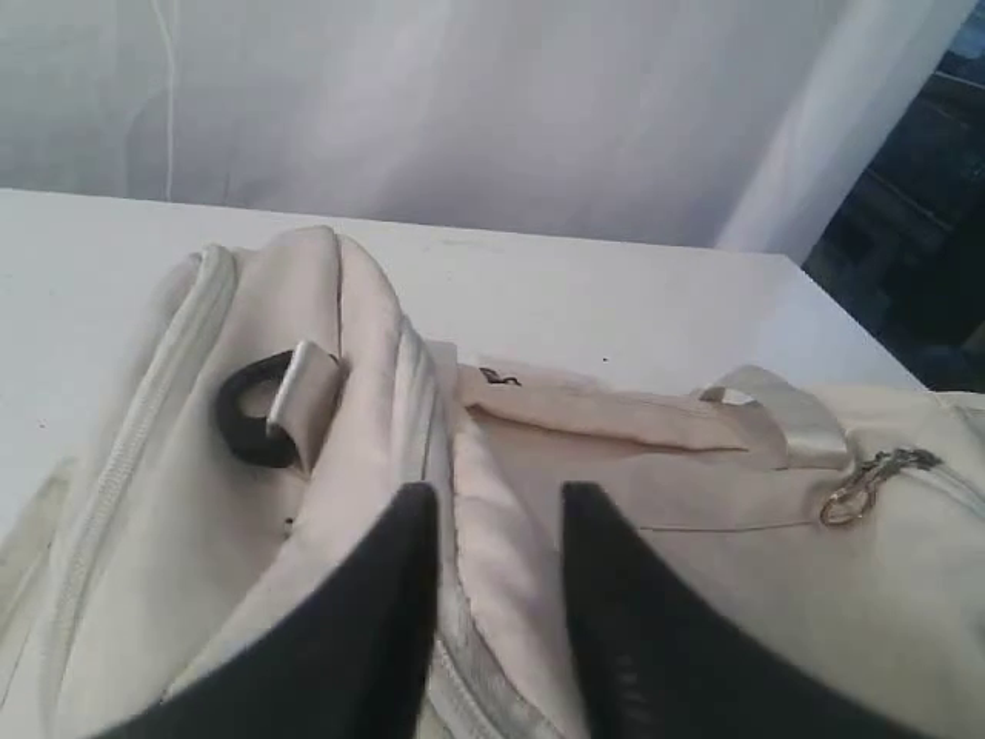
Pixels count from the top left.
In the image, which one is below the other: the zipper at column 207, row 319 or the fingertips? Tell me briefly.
In the image, the fingertips are below the zipper at column 207, row 319.

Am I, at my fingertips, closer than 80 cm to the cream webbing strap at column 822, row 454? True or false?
true

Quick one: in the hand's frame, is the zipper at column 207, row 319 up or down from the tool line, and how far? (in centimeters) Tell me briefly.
Shift 2.0 cm down.

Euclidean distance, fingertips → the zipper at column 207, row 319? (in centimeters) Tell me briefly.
My estimate: 19.5 cm.

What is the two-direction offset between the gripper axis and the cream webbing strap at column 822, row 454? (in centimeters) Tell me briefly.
Shift 19.0 cm to the right and 14.7 cm down.

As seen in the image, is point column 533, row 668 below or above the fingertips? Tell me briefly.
In the image, point column 533, row 668 is below the fingertips.

